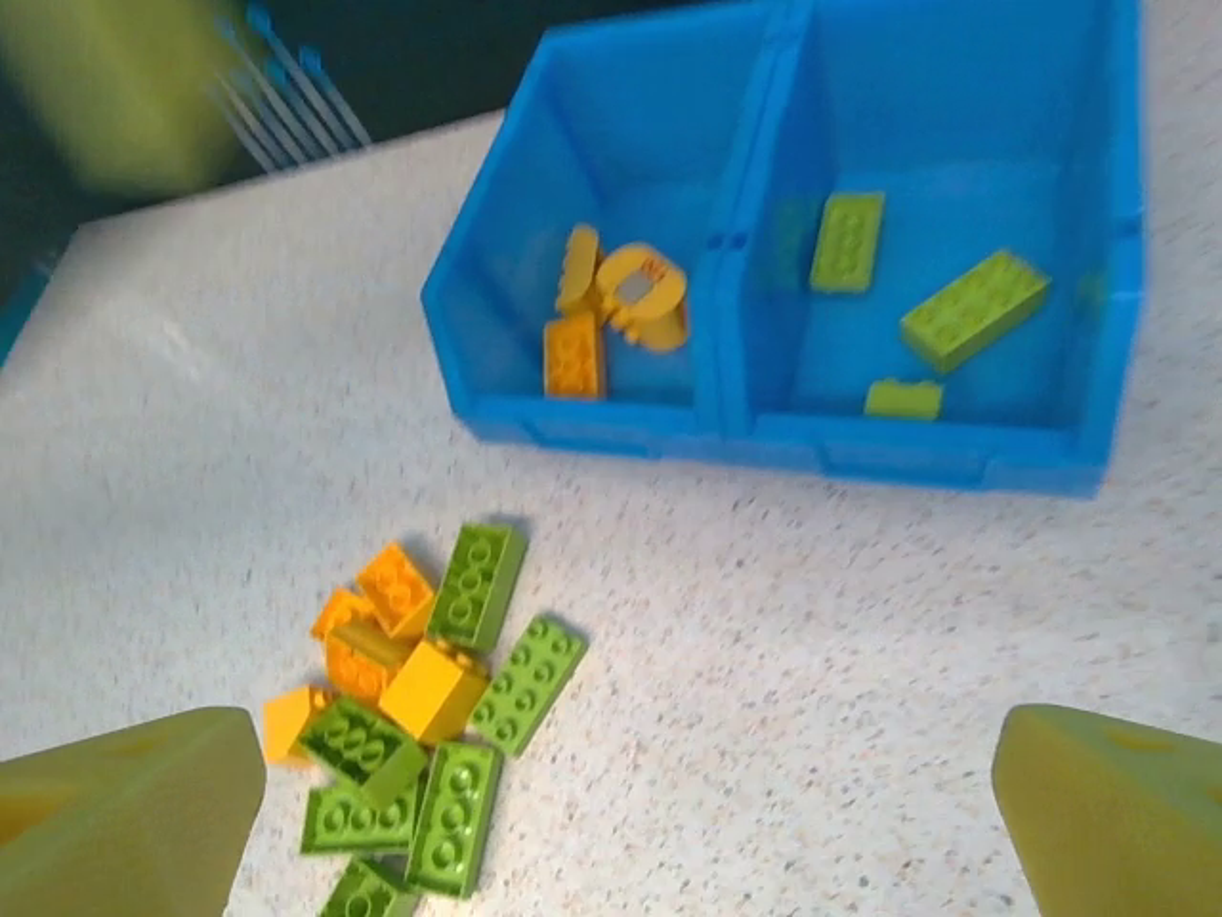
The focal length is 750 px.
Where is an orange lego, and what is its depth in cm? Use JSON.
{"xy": [434, 692], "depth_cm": 35.8}
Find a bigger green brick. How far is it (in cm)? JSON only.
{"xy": [485, 562], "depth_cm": 39.6}
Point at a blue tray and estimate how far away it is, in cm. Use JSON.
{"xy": [694, 132], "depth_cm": 46.7}
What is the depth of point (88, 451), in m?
0.600
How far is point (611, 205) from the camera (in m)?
0.516
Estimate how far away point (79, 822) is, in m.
0.064
